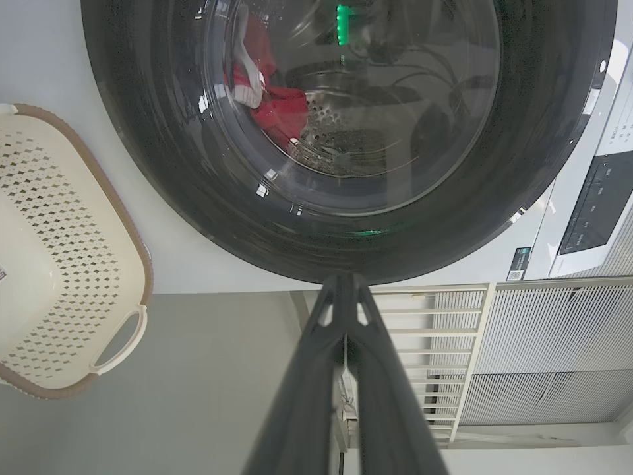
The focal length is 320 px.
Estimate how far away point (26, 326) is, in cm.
39.4
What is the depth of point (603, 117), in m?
0.336
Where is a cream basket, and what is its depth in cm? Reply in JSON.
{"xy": [38, 266], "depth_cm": 42.3}
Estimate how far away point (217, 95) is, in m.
0.364
